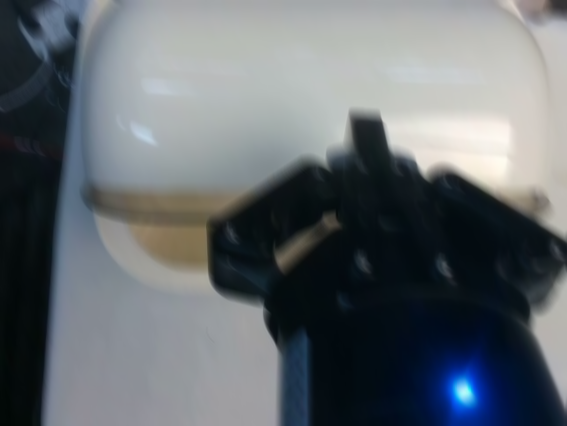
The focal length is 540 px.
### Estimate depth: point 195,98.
31.0 cm

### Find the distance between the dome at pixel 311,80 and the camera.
31.5 cm

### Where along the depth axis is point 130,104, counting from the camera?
31.2 cm

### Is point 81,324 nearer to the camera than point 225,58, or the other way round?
point 225,58

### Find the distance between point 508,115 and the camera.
33.5 cm

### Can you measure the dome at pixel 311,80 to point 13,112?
120.3 cm

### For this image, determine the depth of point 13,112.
130.1 cm

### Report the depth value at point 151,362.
65.7 cm

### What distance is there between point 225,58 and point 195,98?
2.9 cm

